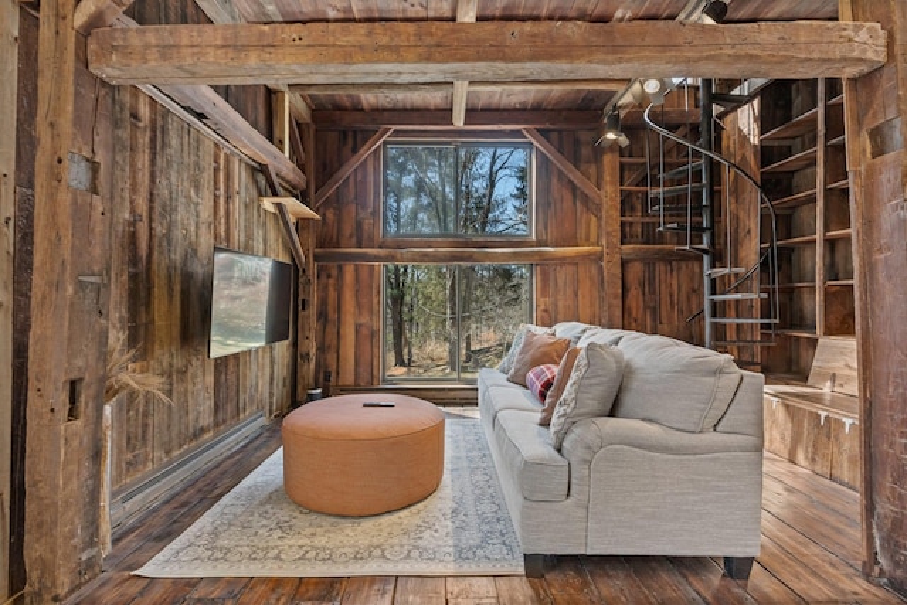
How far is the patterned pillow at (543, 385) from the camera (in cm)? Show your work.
Edges: (556, 364), (537, 400)
True span ≈ 28.0 cm
Apparent span = sqrt((556 - 537)^2 + (400 - 364)^2) = 41 px
Focal length ≈ 440 px
Depth = focal length * true span / apparent span = 440 * 28.0 / 41 = 300.5 cm
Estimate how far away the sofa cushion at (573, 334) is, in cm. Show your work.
Edges: (552, 328), (594, 327)
True span ≈ 35.7 cm
Apparent span = sqrt((594 - 552)^2 + (328 - 327)^2) = 42 px
Depth = focal length * true span / apparent span = 440 * 35.7 / 42 = 374.0 cm
